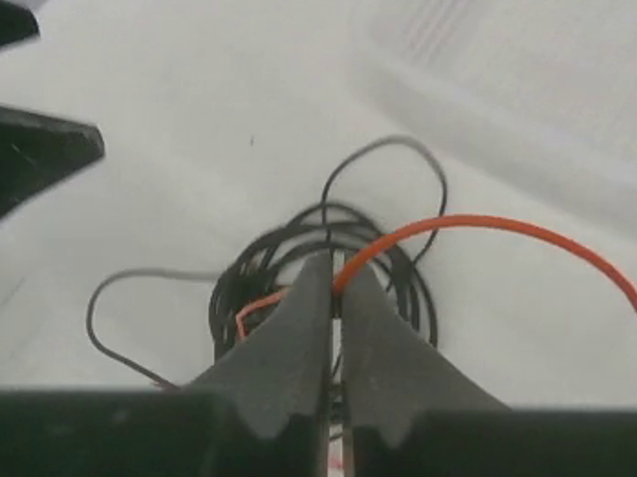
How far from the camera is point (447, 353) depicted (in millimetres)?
466

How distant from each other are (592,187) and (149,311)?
12.90 inches

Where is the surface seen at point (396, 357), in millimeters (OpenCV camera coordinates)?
(10, 15, 93)

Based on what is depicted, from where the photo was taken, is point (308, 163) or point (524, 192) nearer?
point (524, 192)

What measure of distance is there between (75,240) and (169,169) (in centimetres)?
9.3

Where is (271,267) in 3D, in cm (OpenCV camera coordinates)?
(-3.2, 2.0, 50.6)

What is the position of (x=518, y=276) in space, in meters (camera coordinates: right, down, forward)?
(0.134, 0.025, 0.473)

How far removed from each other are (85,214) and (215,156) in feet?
0.380

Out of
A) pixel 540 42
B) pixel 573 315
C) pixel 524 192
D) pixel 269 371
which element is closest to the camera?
pixel 269 371

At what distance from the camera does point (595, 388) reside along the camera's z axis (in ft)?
1.429

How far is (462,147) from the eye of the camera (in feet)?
1.704

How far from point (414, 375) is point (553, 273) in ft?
1.338

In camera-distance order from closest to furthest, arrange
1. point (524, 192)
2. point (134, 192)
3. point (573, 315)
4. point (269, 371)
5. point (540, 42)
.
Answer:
point (269, 371) < point (573, 315) < point (524, 192) < point (540, 42) < point (134, 192)

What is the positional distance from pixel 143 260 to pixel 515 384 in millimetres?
286

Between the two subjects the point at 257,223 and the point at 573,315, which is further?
the point at 257,223

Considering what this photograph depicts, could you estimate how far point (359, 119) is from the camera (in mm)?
550

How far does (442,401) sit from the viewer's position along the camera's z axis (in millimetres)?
78

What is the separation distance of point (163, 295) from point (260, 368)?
45.7 centimetres

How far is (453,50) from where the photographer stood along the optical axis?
21.25 inches

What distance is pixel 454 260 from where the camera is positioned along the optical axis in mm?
488

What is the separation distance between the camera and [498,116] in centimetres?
41.0

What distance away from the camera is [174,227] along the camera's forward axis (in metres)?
0.554

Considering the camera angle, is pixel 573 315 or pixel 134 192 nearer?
pixel 573 315
